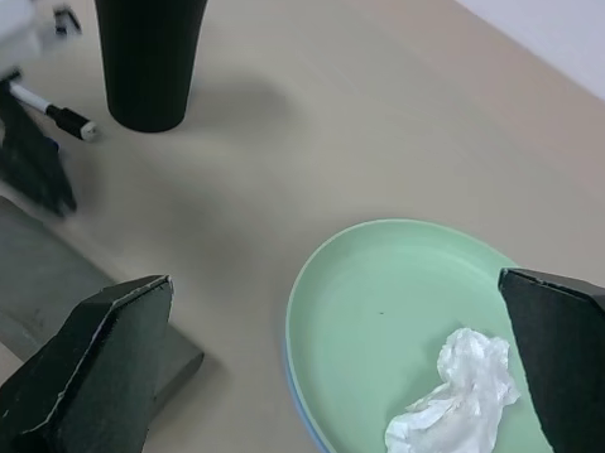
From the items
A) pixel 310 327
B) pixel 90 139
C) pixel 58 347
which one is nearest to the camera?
pixel 58 347

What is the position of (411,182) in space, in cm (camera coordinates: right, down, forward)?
(8.8, -3.6, 41.1)

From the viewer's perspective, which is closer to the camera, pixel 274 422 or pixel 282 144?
pixel 274 422

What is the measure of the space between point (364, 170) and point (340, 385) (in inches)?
7.48

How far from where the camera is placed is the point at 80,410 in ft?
0.203

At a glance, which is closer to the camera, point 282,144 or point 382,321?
point 382,321

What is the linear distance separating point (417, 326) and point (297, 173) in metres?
0.145

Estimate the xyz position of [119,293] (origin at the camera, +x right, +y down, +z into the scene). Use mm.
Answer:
(-32, 12, 84)

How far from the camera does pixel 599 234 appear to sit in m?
0.442

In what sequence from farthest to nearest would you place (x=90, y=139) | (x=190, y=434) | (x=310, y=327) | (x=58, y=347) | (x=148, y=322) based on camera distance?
1. (x=90, y=139)
2. (x=310, y=327)
3. (x=190, y=434)
4. (x=148, y=322)
5. (x=58, y=347)

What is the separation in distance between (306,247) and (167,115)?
0.140 m

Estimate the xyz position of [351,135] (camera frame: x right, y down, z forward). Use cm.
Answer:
(4.1, -7.7, 42.8)

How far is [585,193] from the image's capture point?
0.475 meters

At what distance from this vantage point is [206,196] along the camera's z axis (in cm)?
34.2

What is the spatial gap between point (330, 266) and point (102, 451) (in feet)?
0.824

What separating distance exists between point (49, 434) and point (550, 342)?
3.09 inches

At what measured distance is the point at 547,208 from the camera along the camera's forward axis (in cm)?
44.3

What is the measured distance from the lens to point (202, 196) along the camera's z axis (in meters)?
0.341

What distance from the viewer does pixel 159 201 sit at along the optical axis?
0.328m

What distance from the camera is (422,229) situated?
1.156 ft

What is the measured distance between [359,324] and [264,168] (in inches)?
5.60

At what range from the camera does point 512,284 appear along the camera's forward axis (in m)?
0.100

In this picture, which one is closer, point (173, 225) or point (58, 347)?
point (58, 347)
